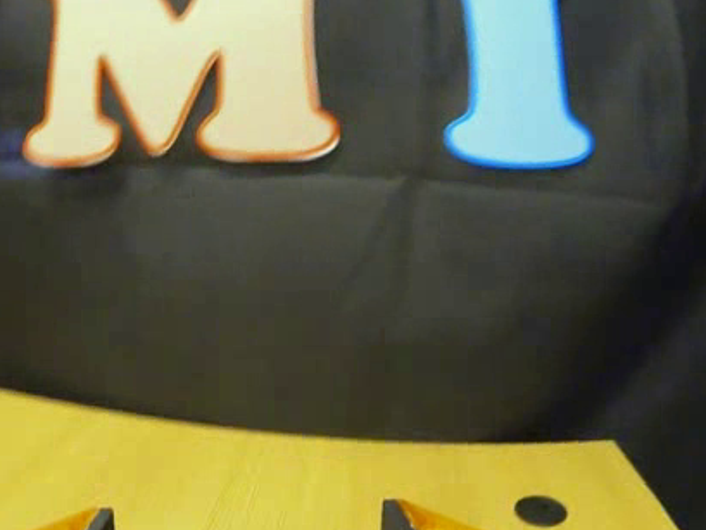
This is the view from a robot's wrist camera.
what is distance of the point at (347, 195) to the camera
570 millimetres
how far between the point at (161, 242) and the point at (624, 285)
519 millimetres
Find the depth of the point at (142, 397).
614 millimetres
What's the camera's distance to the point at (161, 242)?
576 millimetres
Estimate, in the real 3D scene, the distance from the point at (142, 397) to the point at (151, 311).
124 millimetres
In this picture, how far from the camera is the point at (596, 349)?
622 millimetres
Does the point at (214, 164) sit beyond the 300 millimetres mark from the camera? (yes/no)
Yes
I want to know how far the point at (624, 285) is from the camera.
604 millimetres
